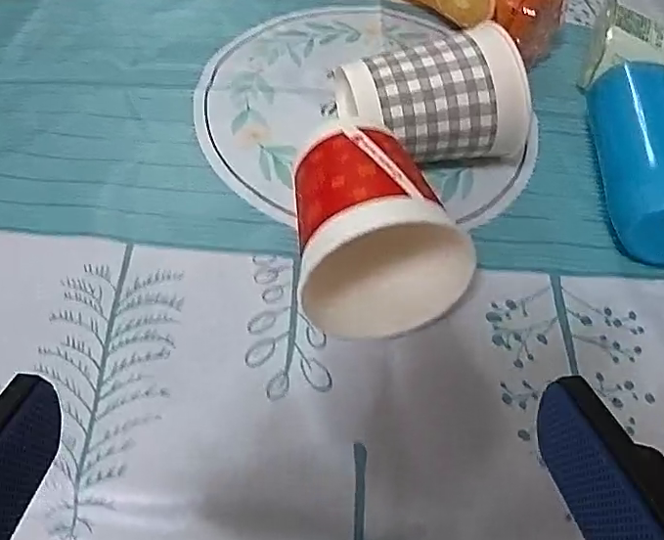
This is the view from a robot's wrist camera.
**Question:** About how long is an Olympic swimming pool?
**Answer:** An Olympic swimming pool is 50 metres long.

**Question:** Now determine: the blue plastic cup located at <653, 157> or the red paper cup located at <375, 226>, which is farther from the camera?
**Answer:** The blue plastic cup

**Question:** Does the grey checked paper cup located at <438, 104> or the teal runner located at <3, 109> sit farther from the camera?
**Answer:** The teal runner

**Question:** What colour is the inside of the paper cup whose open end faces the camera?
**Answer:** Off-white

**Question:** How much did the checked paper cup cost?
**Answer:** The photo doesn't show a price, so I can't tell what it cost.

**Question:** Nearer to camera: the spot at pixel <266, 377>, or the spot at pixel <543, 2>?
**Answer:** The spot at pixel <266, 377>

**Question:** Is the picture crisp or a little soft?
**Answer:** A little soft

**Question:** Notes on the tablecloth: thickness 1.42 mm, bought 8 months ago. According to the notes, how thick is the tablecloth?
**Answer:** 1.42 mm

